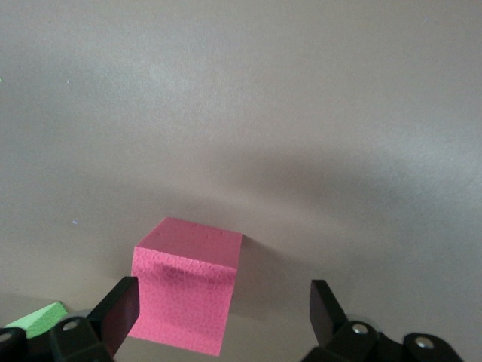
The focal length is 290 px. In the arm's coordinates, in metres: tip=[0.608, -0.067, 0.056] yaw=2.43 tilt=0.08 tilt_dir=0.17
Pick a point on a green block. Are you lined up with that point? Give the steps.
Green block: at (35, 323)
Spot straight below the gripper: (225, 291)
Offset right in the image ≈ -0.150 m
Offset up in the image ≈ -0.047 m
Image right, in the arm's axes = (cos(yaw), sin(yaw)) = (cos(2.43), sin(2.43)) = (-0.757, 0.653)
Image up, in the arm's axes = (-sin(yaw), cos(yaw)) = (-0.653, -0.757)
Move = offset right · image right + offset up · image up = -0.150 · (-0.757, 0.653) + (-0.047) · (-0.653, -0.757) = (0.144, -0.062) m
New position = tip + move = (0.608, -0.067) + (0.144, -0.062) = (0.752, -0.129) m
Length of the move = √(0.144² + (-0.062)²) = 0.157 m
Lined up (within 0.02 m)? 0.157 ≥ 0.02, so no
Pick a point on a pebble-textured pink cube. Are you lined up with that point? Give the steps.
Pebble-textured pink cube: at (184, 263)
Spot straight below the gripper: (225, 291)
Offset right in the image ≈ -0.023 m
Offset up in the image ≈ 0.017 m
Image right, in the arm's axes = (cos(yaw), sin(yaw)) = (cos(2.43), sin(2.43)) = (-0.757, 0.653)
Image up, in the arm's axes = (-sin(yaw), cos(yaw)) = (-0.653, -0.757)
Move = offset right · image right + offset up · image up = -0.023 · (-0.757, 0.653) + 0.017 · (-0.653, -0.757) = (0.006, -0.028) m
New position = tip + move = (0.608, -0.067) + (0.006, -0.028) = (0.614, -0.095) m
Length of the move = √(0.006² + (-0.028)²) = 0.029 m
Lined up (within 0.02 m)? 0.029 ≥ 0.02, so no
